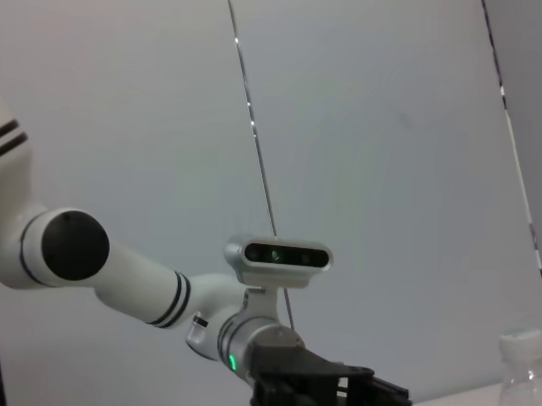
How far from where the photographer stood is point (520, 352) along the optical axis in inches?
17.51

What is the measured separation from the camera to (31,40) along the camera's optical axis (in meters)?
0.846

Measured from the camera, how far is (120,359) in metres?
0.849

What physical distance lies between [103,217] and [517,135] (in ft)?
2.080

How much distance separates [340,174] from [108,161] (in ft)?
1.111

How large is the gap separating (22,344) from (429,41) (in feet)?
2.424

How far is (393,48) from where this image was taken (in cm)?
92.1

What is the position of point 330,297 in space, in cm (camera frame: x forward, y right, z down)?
(89.2, 8.9, 14.2)

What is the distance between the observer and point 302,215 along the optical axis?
2.925ft

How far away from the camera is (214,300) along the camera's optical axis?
21.97 inches

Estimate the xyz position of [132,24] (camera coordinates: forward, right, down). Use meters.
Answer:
(0.867, -0.199, -0.257)

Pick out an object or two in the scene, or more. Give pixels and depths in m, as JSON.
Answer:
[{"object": "bottle", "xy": [532, 390], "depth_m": 0.447}]

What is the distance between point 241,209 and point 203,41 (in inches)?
9.96

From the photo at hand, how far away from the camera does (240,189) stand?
0.879 meters

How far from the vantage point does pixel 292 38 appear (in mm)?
901
